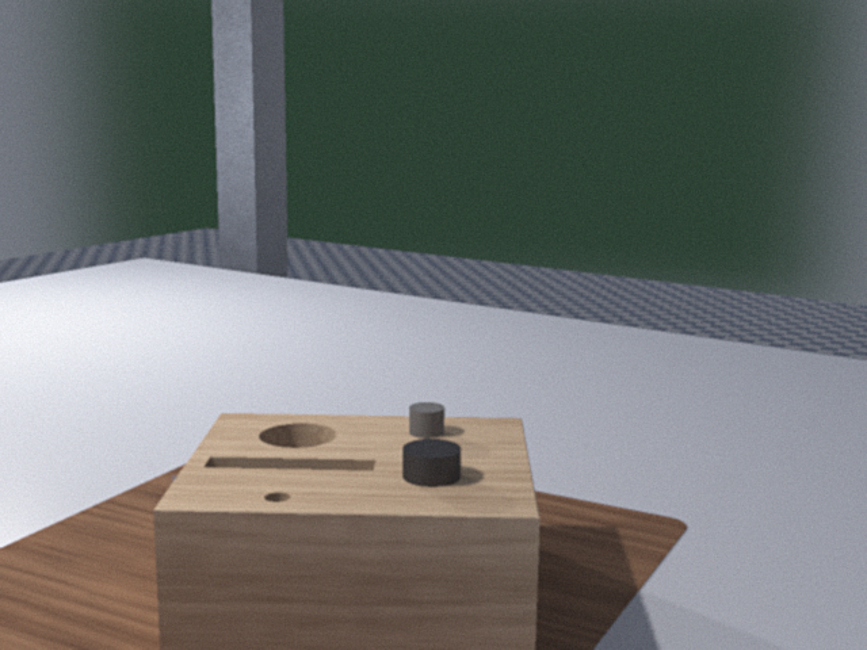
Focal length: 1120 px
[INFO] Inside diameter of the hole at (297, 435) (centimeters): 3cm
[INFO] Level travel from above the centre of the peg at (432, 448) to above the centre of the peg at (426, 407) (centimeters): 6cm
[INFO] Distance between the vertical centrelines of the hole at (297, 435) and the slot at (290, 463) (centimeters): 4cm
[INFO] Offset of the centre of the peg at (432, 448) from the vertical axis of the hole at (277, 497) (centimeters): 6cm
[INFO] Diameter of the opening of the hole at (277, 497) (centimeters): 1cm
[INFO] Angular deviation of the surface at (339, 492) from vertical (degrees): 90 deg
